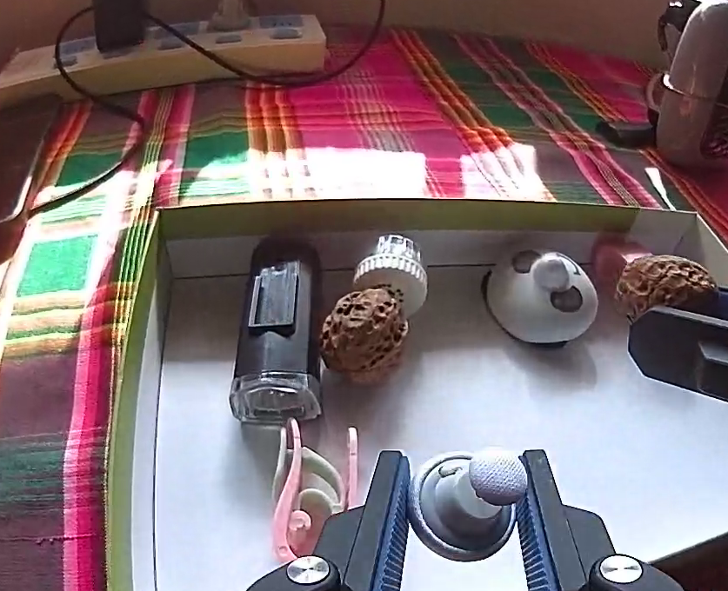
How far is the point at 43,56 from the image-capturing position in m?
0.34

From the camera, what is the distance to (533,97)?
0.39 metres

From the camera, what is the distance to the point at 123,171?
266 millimetres

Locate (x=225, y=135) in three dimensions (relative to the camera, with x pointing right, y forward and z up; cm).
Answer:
(-8.2, 29.4, 9.2)

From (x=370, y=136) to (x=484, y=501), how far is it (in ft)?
0.81

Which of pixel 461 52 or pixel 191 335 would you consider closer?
pixel 191 335

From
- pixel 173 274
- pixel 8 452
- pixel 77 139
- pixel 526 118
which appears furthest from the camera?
pixel 526 118

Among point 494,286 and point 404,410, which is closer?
point 404,410

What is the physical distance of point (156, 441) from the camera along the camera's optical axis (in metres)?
0.16

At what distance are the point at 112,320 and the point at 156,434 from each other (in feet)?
0.19

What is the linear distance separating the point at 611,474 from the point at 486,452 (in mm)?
91

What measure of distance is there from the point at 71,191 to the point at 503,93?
0.31 metres

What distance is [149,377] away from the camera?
0.530 ft

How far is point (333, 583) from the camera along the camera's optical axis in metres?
0.07

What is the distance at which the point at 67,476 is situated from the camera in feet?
0.49

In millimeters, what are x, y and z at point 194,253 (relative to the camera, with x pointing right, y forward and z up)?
(-66, 201, 17)

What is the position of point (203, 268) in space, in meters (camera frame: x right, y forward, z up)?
(-0.064, 0.206, 0.011)

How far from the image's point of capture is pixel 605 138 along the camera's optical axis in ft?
1.16

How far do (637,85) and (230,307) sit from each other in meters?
0.47

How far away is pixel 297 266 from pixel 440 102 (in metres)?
0.22

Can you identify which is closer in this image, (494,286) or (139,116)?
(494,286)

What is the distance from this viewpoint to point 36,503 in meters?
0.14

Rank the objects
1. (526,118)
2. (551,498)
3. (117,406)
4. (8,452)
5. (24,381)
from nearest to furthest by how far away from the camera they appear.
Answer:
1. (551,498)
2. (117,406)
3. (8,452)
4. (24,381)
5. (526,118)
